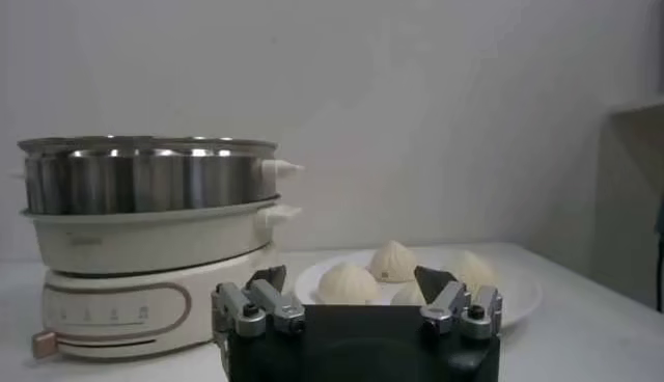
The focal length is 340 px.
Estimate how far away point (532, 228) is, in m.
0.747
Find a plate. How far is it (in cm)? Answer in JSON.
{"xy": [520, 288], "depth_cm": 47.3}
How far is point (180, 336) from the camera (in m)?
0.339
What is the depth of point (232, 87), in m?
0.679
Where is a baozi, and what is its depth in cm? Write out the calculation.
Pixel: (392, 264)
Opposite edges: (370, 261), (416, 261)
Size in pixels = 416 - 370 = 46 px
True size ~ 7.6 cm
Distance from the camera = focal length * true size / size in pixels = 340 * 7.6 / 46 = 56.2 cm
